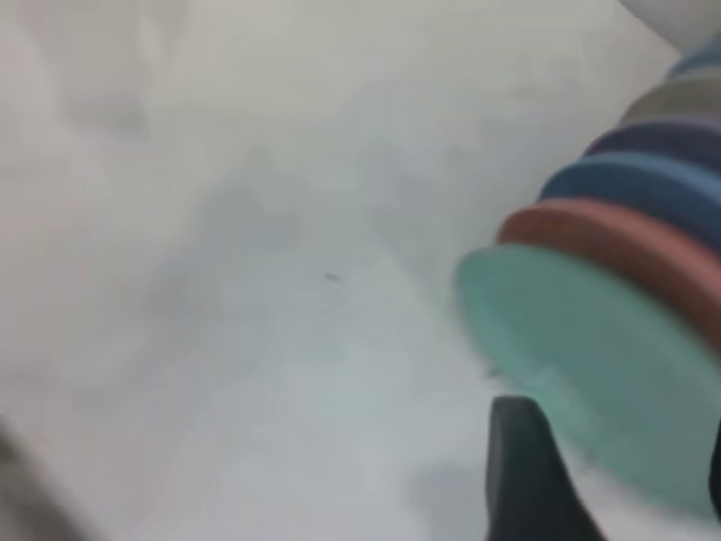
Camera distance of the spot at pixel (469, 322)? Answer in cm.

Depth: 48.2 cm.

Can you tell how far the spot at pixel (284, 256) is from the camera? Answer in cm.

Depth: 51.0 cm.

Length of the straight line joining the spot at pixel (275, 147) and the spot at pixel (30, 508)? Answer in cm.

They're about 31.0 cm apart.

Can you tell how far the spot at pixel (92, 44) is from the camera? Answer in cm.

Estimated at 56.6 cm.

What distance is the spot at pixel (273, 248) from the camera at? Answer in cm.

Estimated at 51.2 cm.

Looking at this photo, what's the depth of the spot at pixel (30, 508)? Answer in cm.

About 46.8 cm.

Find the depth of the spot at pixel (537, 98). Answer in cm.

Roughly 53.8 cm from the viewpoint.

